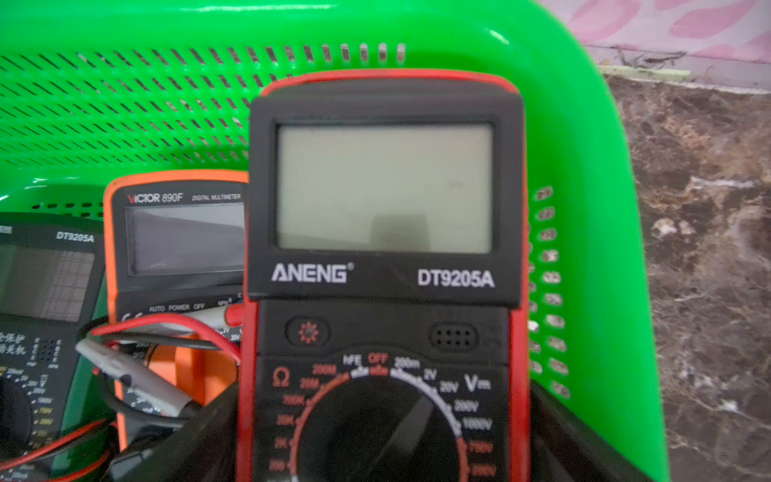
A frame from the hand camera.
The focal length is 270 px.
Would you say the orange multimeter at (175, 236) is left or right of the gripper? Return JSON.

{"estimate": "left"}

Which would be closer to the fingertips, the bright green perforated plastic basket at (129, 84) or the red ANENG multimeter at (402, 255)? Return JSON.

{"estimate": "red ANENG multimeter"}

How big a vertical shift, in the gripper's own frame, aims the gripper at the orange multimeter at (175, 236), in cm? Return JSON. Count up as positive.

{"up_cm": 3.1}

